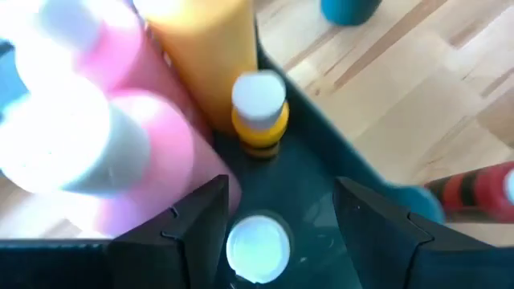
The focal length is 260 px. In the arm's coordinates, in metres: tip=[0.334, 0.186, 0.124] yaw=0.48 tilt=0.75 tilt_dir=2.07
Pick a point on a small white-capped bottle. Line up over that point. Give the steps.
Small white-capped bottle: pixel (257, 246)
Going straight down, the gripper lands at: (275, 220)
Error right in the picture ≈ -0.011 m
Error up in the picture ≈ -0.021 m
Picture right, in the arm's axes = (cos(yaw), sin(yaw)) = (cos(0.48), sin(0.48)) = (0.887, 0.462)
Picture up, in the arm's axes = (-sin(yaw), cos(yaw)) = (-0.462, 0.887)
Move = error right · picture right + error up · picture up = -0.011 · (0.887, 0.462) + (-0.021) · (-0.462, 0.887) = (0.000, -0.024) m
Goal = tip + move = (0.334, 0.186) + (0.000, -0.024) = (0.334, 0.162) m
Distance to move = √(0.000² + (-0.024)²) = 0.024 m
Lined up before the move (within 0.02 m)? 0.024 ≥ 0.02, so no
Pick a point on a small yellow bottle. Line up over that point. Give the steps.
Small yellow bottle: pixel (259, 116)
Going straight down, the gripper lands at: (275, 220)
Error right in the picture ≈ -0.010 m
Error up in the picture ≈ 0.037 m
Picture right, in the arm's axes = (cos(yaw), sin(yaw)) = (cos(0.48), sin(0.48)) = (0.887, 0.462)
Picture up, in the arm's axes = (-sin(yaw), cos(yaw)) = (-0.462, 0.887)
Move = error right · picture right + error up · picture up = -0.010 · (0.887, 0.462) + 0.037 · (-0.462, 0.887) = (-0.026, 0.028) m
Goal = tip + move = (0.334, 0.186) + (-0.026, 0.028) = (0.308, 0.214) m
Distance to move = √((-0.026)² + 0.028²) = 0.038 m
Lined up before the move (within 0.02 m)? 0.038 ≥ 0.02, so no
